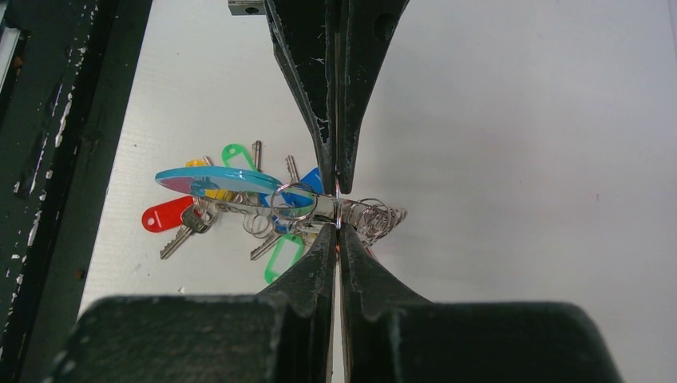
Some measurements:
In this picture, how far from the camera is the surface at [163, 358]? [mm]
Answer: 30 mm.
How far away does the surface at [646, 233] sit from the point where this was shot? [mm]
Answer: 434 mm.
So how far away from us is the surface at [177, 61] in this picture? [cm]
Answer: 31.8 cm.
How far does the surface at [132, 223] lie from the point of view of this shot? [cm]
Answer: 28.1 cm.
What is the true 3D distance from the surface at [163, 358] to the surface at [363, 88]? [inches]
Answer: 4.5 in.
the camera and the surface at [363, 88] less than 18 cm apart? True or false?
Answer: True.
